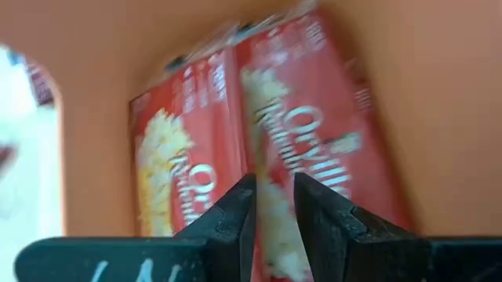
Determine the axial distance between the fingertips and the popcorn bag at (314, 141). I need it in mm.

Counting only the direction the gripper points, the popcorn bag at (314, 141) is ahead of the jaw tips by 23 millimetres.

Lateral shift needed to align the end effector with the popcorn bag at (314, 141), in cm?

The lateral offset of the popcorn bag at (314, 141) from the gripper fingertips is 2.0 centimetres right.

